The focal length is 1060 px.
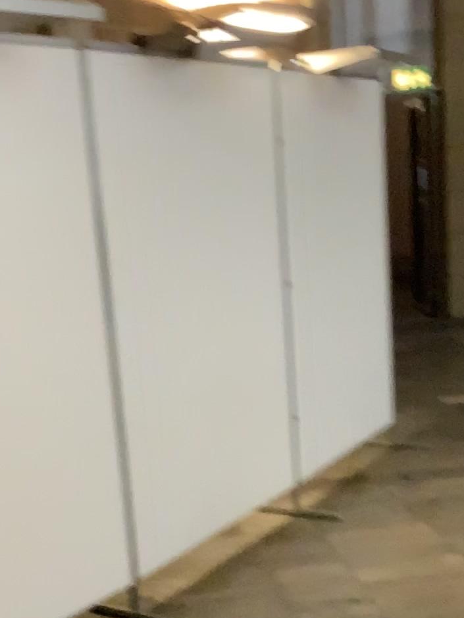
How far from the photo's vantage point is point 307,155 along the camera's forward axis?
4.82m

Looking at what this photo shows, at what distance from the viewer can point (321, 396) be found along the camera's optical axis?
4.95 m

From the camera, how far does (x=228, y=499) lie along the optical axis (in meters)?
4.26

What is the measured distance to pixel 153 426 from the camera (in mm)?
3776

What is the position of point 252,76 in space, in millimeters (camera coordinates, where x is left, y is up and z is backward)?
(-84, 946, -4417)

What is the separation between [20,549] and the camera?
3.24m

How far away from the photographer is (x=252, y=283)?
4.38 m

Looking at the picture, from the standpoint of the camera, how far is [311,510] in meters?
4.69

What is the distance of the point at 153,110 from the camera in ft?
12.5

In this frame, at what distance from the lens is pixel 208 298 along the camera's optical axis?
408cm

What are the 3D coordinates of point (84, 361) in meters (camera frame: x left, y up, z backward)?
(0.48, -0.18, -3.48)
